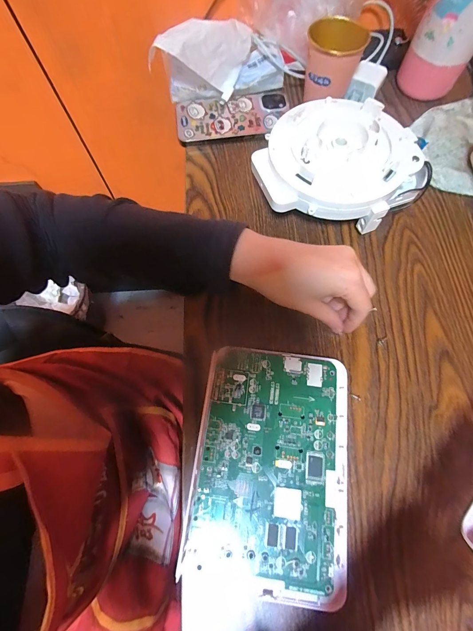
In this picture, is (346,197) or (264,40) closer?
(346,197)

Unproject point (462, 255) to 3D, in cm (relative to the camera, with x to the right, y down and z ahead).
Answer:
(24.0, -6.3, 31.0)

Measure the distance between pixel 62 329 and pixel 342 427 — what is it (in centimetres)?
51.8

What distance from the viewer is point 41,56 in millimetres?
468

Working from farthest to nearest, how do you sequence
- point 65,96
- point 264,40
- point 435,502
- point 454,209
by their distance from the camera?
point 65,96
point 264,40
point 454,209
point 435,502

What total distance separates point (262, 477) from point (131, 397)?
0.23m

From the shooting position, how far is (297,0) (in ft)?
1.17

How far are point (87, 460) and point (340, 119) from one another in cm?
41.1

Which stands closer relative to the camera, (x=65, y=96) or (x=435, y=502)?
(x=435, y=502)

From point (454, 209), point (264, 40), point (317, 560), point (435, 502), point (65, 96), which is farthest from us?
point (65, 96)

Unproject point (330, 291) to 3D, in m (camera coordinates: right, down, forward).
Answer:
(0.073, -0.019, 0.226)

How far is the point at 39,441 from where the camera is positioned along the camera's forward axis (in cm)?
23.0

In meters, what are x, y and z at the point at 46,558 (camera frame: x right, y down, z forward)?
(-0.116, 0.149, 0.179)

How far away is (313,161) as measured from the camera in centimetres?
27.8

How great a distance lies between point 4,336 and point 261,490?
51.2 centimetres

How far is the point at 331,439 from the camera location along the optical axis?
0.24 m

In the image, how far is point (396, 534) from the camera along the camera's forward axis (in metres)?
0.23

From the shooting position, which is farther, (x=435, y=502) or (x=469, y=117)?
(x=469, y=117)

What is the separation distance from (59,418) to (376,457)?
303 millimetres

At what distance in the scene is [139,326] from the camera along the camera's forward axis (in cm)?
108.0

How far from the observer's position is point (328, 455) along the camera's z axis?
9.26 inches

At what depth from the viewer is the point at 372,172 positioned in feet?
0.89

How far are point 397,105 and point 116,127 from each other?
0.49 meters
